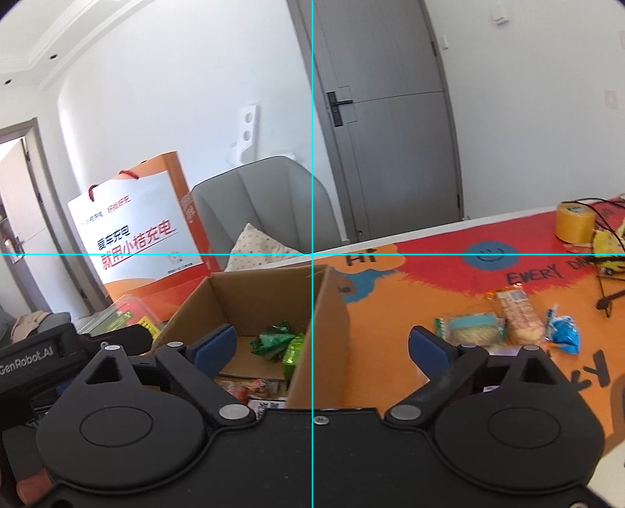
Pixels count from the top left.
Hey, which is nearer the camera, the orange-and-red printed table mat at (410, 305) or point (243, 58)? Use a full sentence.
Comparing how far the orange-and-red printed table mat at (410, 305) and point (243, 58) are from the camera, the nearer is the orange-and-red printed table mat at (410, 305).

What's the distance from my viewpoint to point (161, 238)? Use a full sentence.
From where the picture was taken, point (161, 238) is about 1.3 feet away.

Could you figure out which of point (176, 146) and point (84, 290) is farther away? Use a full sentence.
Of point (176, 146) and point (84, 290), the more remote from the camera is point (84, 290).

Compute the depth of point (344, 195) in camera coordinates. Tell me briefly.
The z-distance from the camera to point (344, 195) is 6.3 feet.

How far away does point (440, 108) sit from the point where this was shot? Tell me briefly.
The depth at point (440, 108) is 5.3 feet.

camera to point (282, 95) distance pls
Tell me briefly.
Point (282, 95) is at a depth of 5.3 feet.

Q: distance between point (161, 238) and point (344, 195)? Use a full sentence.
A string stretched from point (161, 238) to point (344, 195) would measure 5.3 feet.

